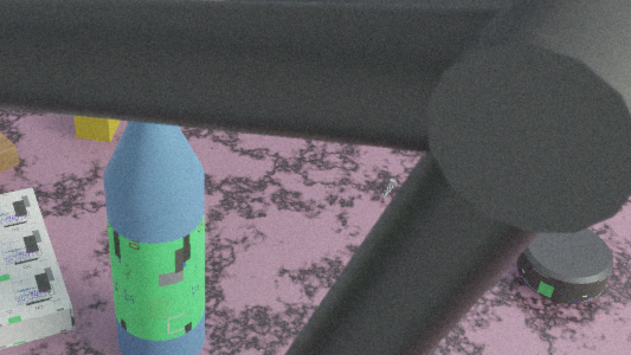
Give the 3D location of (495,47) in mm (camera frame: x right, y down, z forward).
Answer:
(43, -31, 229)

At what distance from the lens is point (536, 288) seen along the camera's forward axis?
2.965ft

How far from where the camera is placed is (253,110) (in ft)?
0.937

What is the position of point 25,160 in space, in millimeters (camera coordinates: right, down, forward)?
(-311, -18, 1009)

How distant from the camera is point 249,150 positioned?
1.049 m

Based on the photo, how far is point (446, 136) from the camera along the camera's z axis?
0.251m

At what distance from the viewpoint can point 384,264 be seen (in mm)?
306

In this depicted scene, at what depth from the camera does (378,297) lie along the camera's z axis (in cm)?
31.2

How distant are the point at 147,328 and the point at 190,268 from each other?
2.73 inches

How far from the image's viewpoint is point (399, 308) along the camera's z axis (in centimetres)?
30.9

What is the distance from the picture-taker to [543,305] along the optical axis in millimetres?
900

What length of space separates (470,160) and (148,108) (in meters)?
0.111

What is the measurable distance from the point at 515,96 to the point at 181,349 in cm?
61.0

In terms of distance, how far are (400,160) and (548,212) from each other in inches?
31.80
